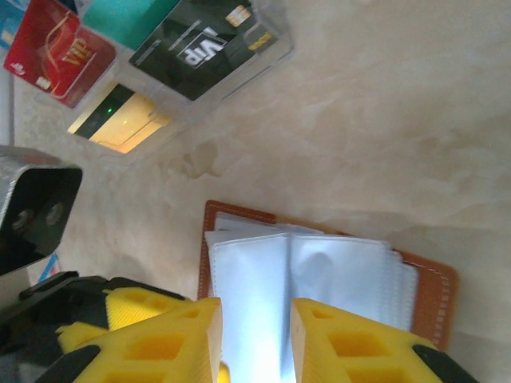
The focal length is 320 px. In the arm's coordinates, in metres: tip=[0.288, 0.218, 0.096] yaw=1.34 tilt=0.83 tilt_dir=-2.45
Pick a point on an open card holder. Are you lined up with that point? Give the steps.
Open card holder: pixel (427, 291)
Spot straight below the gripper: (354, 271)
Offset right in the image ~ 0.030 m
Offset up in the image ~ -0.005 m
Image right, in the arm's axes = (cos(yaw), sin(yaw)) = (cos(1.34), sin(1.34)) = (0.229, 0.973)
Image up, in the arm's axes = (-sin(yaw), cos(yaw)) = (-0.973, 0.229)
Move = offset right * image right + offset up * image up = 0.030 * (0.229, 0.973) + (-0.005) * (-0.973, 0.229) = (0.012, 0.028) m
New position = tip + move = (0.288, 0.218) + (0.012, 0.028) = (0.300, 0.246) m
Length of the move = sqrt(0.012**2 + 0.028**2) = 0.030 m
Lined up (within 0.02 m)? 0.030 >= 0.02, so no
